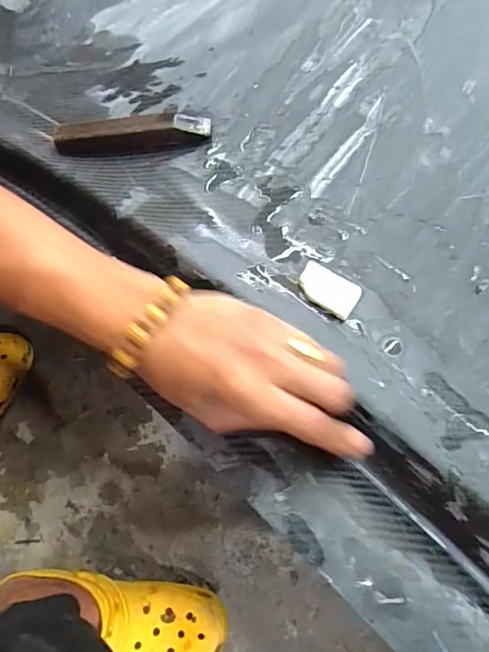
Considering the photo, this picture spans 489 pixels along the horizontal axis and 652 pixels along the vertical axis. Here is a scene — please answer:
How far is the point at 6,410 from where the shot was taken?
2.033 feet

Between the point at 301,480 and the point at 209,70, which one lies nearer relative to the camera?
the point at 301,480

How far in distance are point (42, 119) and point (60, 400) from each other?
0.379 m

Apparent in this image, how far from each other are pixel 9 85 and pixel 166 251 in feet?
0.908

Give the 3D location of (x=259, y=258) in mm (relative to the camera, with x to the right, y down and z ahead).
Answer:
(12, -54, 346)

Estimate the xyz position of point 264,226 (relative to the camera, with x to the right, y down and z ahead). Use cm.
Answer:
(1.7, -8.2, 35.8)

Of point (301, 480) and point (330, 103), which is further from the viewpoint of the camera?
point (330, 103)

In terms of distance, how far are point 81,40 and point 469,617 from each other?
614 mm

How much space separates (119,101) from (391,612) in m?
0.469

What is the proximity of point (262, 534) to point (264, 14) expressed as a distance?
58.1cm

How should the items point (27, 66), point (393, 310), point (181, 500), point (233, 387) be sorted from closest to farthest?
point (233, 387) < point (393, 310) < point (27, 66) < point (181, 500)

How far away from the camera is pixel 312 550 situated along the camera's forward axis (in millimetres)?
275

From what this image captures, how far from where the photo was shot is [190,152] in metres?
0.391

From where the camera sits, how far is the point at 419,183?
348 mm

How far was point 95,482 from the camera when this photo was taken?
580 millimetres

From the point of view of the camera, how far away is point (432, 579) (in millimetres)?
269

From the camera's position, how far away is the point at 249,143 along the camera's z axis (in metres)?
0.384

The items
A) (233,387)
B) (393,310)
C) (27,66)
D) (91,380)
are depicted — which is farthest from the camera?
(91,380)

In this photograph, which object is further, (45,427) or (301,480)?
(45,427)

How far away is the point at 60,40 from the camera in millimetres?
471

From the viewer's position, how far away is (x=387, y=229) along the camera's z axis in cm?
34.5

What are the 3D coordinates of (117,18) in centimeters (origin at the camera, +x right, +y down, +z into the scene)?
(-14.0, -34.0, 48.3)

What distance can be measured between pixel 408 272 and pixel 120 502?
45.9 centimetres
